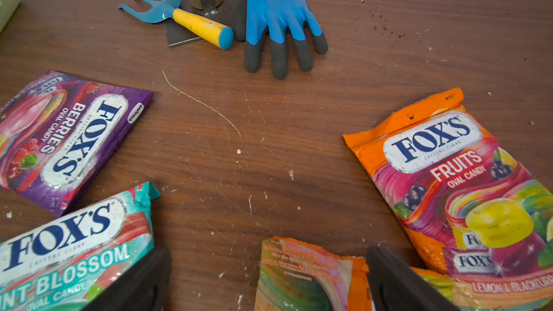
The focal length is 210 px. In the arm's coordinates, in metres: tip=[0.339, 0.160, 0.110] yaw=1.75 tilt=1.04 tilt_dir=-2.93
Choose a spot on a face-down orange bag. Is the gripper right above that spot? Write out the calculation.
Face-down orange bag: at (301, 286)
Going straight down, the gripper lands at: (265, 270)
Gap right in the picture ~ 0.026 m
Gap up in the picture ~ -0.009 m
Picture right, in the arm's axes = (cos(yaw), sin(yaw)) = (cos(1.75), sin(1.75)) = (-0.178, 0.984)
Picture up, in the arm's axes = (-sin(yaw), cos(yaw)) = (-0.984, -0.178)
Move = gap right * picture right + gap up * picture up = 0.026 * (-0.178, 0.984) + (-0.009) * (-0.984, -0.178) = (0.004, 0.027) m
Target = tip + move = (0.339, 0.160) + (0.004, 0.027) = (0.343, 0.187) m
Length of the move = sqrt(0.004**2 + 0.027**2) = 0.027 m
Lined up (within 0.02 m)? 0.027 >= 0.02, so no
